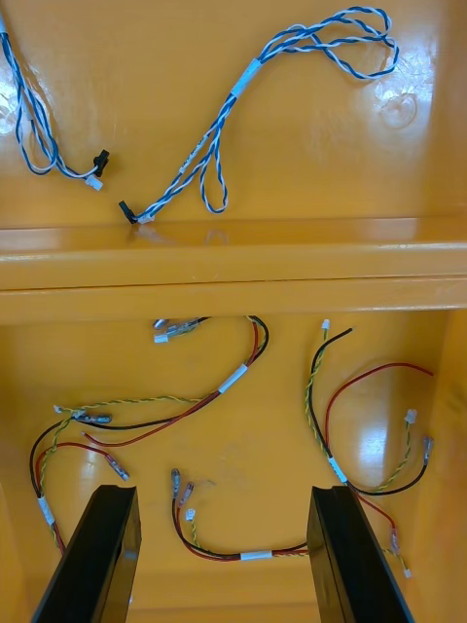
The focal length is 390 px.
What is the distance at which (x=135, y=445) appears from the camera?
25.9 centimetres

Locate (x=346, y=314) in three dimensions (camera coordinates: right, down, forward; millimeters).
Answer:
(75, 2, 236)

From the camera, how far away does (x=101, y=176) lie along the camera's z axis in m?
0.20

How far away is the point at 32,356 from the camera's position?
0.24 m

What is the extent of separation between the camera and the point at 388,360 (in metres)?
0.25

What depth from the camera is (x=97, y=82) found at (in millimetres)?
191

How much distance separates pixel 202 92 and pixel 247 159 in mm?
39

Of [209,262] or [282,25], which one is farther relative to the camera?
[282,25]

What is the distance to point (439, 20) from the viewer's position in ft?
0.62

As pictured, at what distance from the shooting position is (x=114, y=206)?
21.1 centimetres

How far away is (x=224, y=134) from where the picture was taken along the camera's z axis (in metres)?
0.20

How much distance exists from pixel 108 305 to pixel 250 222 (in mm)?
95

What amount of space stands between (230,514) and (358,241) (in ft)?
0.72

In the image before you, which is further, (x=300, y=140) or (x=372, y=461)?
(x=372, y=461)

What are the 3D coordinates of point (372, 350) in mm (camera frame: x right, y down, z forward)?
(94, 25, 244)

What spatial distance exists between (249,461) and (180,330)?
4.31 inches

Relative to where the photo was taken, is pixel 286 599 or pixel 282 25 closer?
pixel 282 25

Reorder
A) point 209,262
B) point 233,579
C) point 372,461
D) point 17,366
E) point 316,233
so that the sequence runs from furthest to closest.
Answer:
1. point 233,579
2. point 372,461
3. point 17,366
4. point 316,233
5. point 209,262

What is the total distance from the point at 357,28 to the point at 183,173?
0.366 ft

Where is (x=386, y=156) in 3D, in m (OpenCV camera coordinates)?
(0.088, -0.085, 0.208)

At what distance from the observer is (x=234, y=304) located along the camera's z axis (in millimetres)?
164

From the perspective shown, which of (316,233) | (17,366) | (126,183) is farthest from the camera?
(17,366)

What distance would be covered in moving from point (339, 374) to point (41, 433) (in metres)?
0.20
